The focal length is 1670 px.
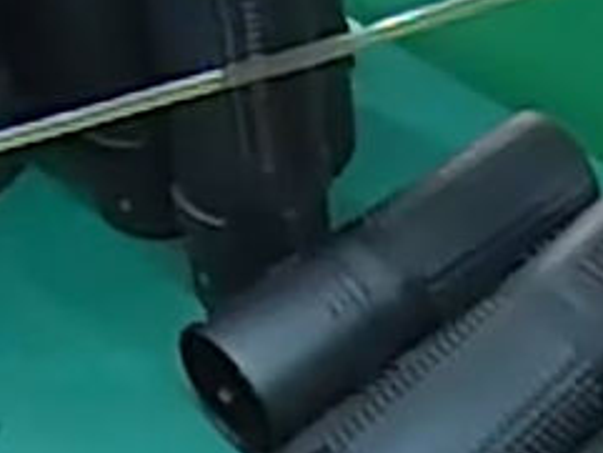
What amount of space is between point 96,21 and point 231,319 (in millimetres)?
111

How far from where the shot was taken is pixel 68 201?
0.681 metres

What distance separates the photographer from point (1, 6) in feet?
2.077

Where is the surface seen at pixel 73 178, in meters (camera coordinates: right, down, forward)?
(-0.091, -0.019, 0.685)

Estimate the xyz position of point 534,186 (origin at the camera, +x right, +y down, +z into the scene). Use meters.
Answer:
(0.086, -0.015, 0.615)

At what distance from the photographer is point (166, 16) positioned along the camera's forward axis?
1.842 ft

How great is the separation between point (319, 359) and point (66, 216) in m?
0.152

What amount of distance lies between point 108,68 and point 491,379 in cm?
18.2

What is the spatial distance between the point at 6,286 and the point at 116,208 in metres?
0.052

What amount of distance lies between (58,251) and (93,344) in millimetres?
48

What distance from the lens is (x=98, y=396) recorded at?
0.622 meters

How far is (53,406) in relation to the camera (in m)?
0.621

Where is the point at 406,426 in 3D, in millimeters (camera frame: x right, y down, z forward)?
(31, 60, 497)

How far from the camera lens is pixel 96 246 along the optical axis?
0.666 meters

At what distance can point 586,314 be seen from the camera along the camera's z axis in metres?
0.513

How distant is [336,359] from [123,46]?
129 millimetres

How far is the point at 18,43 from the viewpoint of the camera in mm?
644

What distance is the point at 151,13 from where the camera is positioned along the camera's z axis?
1.859 feet
